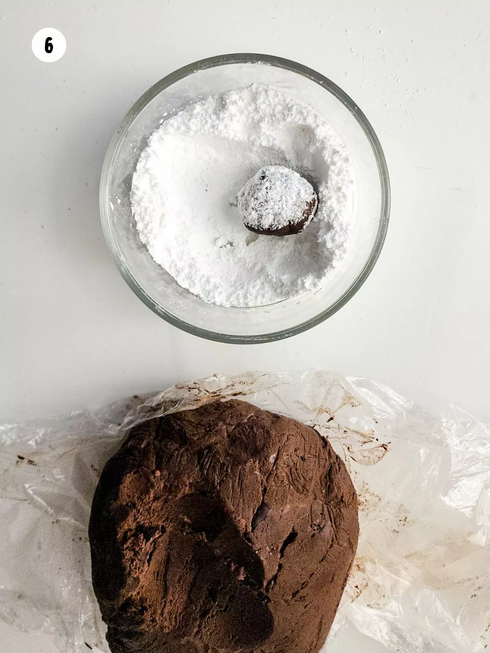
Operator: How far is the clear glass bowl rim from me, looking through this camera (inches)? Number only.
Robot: 11.5
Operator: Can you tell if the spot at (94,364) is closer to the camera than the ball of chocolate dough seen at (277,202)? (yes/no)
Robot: no
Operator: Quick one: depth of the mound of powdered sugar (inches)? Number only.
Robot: 12.1
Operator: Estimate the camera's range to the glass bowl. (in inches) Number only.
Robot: 12.3
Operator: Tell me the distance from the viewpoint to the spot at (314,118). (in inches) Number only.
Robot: 11.5
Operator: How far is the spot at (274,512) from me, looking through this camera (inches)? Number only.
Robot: 10.7
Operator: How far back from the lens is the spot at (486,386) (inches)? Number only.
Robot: 13.7
